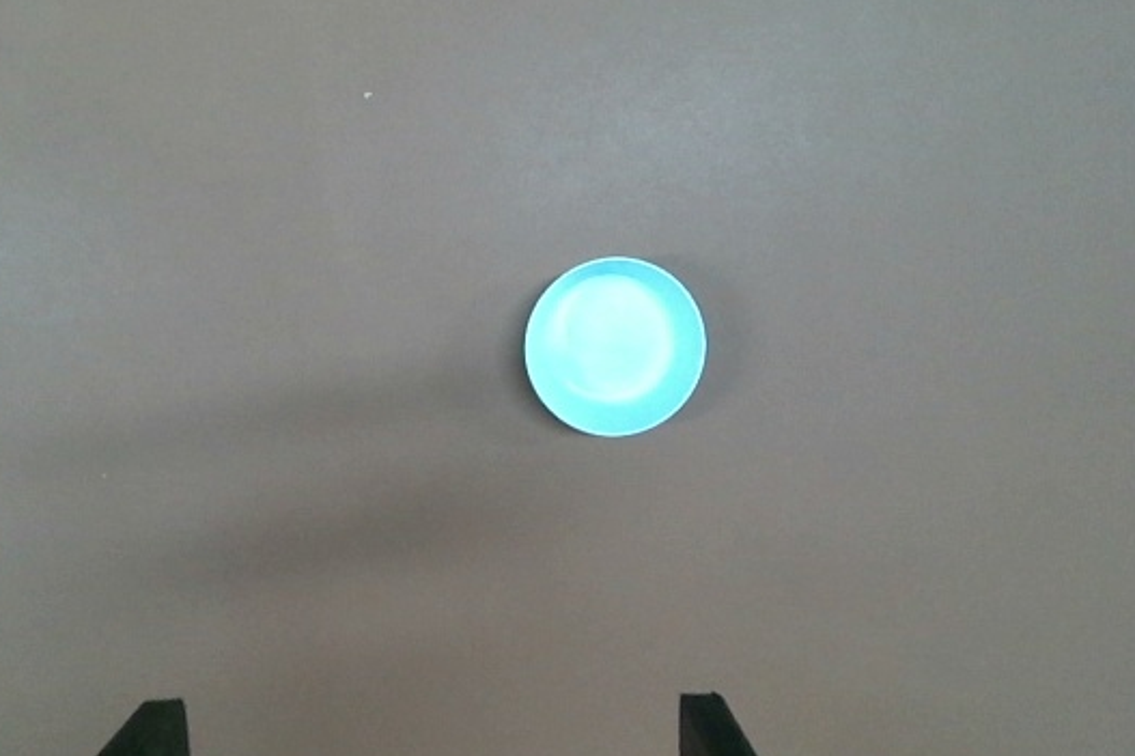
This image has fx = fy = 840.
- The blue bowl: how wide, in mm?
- 122 millimeters
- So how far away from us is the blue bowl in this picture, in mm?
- 582 millimeters
